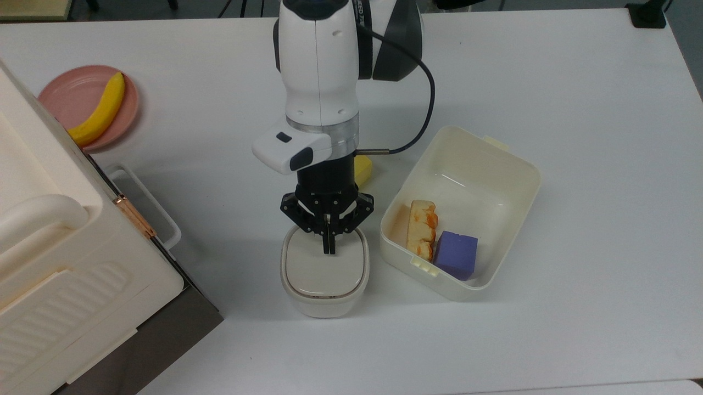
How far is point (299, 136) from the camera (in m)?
0.55
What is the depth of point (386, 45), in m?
0.58
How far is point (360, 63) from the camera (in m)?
0.59
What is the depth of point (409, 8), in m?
0.58
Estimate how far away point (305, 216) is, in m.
0.70
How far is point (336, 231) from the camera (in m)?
0.68
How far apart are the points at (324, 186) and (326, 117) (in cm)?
9.9
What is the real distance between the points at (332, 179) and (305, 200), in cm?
6.9
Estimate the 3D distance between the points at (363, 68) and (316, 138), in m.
0.12
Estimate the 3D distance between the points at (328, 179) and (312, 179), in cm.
2.0
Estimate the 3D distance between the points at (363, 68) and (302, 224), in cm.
22.5
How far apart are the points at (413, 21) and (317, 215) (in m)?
0.28
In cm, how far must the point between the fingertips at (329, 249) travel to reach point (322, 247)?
1.6
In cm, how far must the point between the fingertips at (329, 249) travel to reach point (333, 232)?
4.6
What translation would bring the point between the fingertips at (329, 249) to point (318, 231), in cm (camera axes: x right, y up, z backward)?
-1.4, 2.9, 3.7
